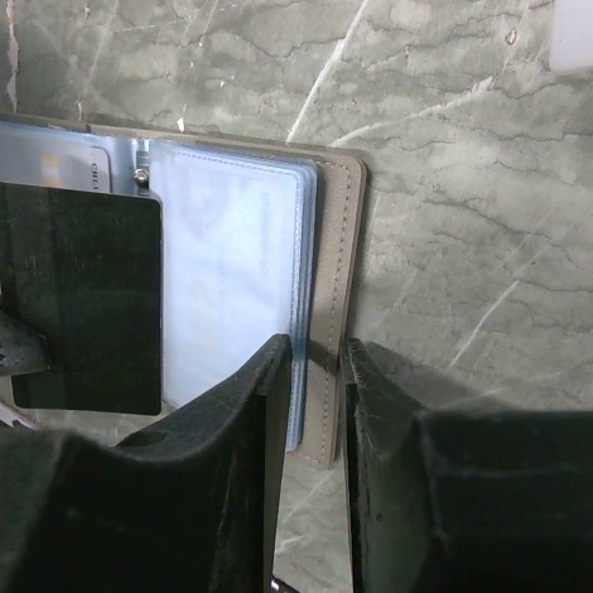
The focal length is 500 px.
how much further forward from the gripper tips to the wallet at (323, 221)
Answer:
Something like 2.3 centimetres.
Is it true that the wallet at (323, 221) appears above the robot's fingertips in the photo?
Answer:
Yep.
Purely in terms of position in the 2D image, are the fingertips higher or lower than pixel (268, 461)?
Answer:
The fingertips are higher in the 2D image.
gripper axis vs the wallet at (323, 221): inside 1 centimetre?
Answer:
nope
